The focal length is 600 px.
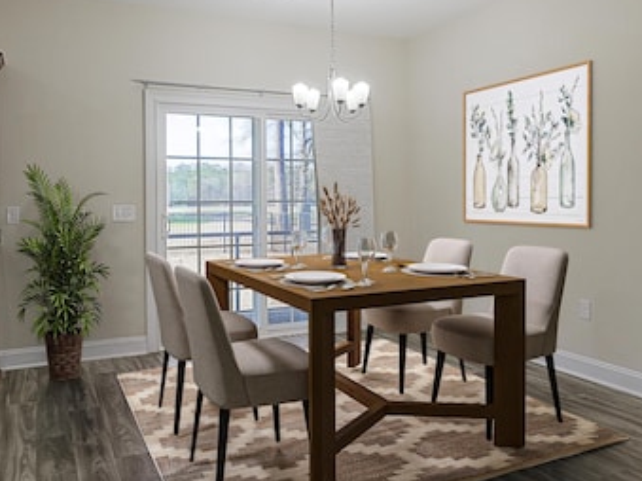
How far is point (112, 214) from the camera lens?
15.0ft

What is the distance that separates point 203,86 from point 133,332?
2.02 meters

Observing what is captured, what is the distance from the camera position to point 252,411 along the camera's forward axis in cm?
342

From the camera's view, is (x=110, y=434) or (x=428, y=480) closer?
(x=428, y=480)

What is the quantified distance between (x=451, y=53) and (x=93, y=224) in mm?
3237

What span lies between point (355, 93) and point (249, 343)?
1.75 m

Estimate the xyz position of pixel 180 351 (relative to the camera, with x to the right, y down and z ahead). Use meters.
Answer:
(-0.68, 0.53, 2.96)

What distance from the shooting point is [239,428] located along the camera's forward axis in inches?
125

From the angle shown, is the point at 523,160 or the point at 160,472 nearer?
the point at 160,472

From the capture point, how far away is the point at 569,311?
4.11 meters

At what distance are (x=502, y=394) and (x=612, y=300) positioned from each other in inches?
55.0

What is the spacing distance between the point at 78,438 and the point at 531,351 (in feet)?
7.58

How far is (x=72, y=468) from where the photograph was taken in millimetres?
2759

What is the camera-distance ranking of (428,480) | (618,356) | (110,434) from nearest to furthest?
(428,480) < (110,434) < (618,356)

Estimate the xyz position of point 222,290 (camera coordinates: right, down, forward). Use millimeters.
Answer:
(-613, 304, 3781)

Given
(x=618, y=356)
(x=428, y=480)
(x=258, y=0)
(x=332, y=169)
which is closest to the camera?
(x=428, y=480)

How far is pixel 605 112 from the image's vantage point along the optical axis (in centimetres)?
374

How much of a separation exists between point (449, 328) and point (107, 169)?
9.33ft

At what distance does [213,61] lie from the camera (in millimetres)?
4823

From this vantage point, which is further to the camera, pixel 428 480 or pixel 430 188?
pixel 430 188

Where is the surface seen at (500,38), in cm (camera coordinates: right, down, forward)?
(139, -156, 451)

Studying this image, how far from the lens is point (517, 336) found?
284 centimetres

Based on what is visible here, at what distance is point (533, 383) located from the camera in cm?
390
